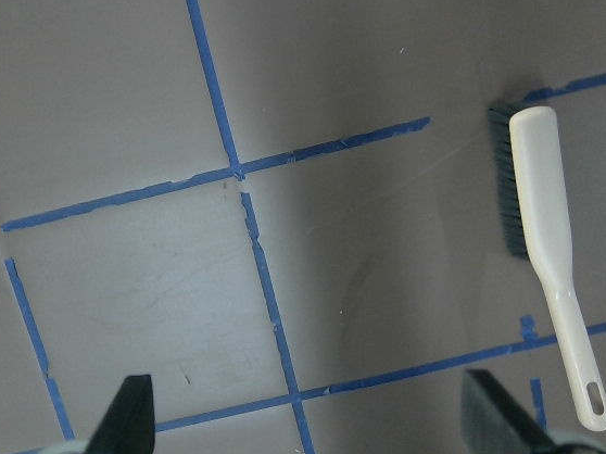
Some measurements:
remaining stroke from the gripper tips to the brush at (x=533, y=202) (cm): 26.9
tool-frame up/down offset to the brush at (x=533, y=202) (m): up: 0.030
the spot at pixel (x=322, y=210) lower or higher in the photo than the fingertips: higher
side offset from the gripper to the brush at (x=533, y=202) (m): right: 0.211
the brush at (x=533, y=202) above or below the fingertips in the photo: above
